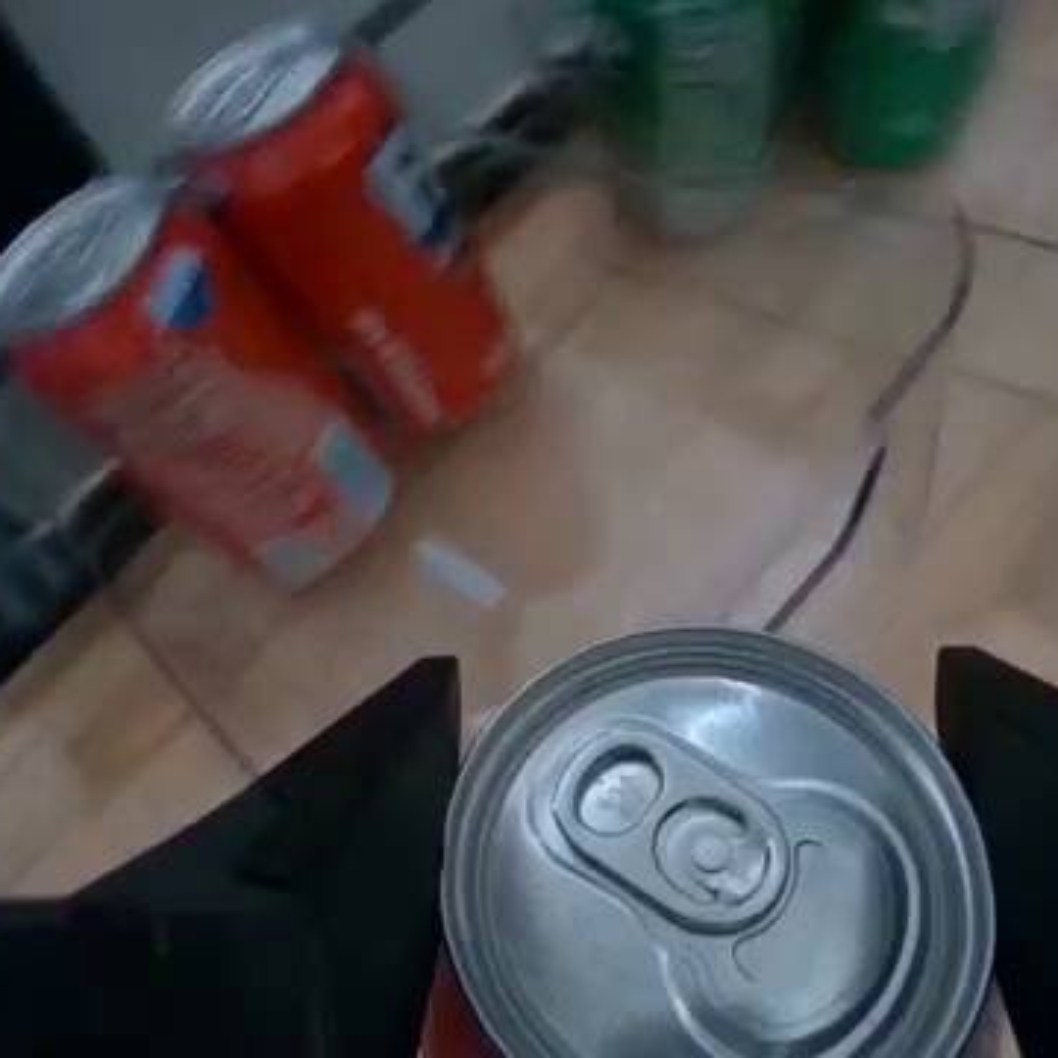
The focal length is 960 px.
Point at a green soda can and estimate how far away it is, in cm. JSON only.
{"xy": [686, 48], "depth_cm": 29.1}
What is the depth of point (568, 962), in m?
0.081
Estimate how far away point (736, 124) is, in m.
0.319
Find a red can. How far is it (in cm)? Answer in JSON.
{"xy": [289, 127], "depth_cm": 24.6}
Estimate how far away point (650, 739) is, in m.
0.089
